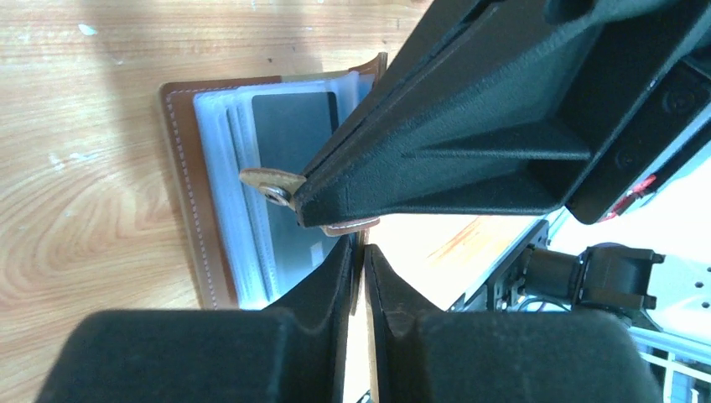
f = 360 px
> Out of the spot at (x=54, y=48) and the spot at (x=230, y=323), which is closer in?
The spot at (x=230, y=323).
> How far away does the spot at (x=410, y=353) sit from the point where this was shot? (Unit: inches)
1.6 inches.
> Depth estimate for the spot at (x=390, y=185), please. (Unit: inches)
4.0 inches.
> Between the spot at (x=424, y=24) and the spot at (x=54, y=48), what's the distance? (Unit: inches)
4.4 inches.
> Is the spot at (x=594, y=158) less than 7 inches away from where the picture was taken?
Yes.
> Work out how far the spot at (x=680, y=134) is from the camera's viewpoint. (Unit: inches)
3.1 inches.
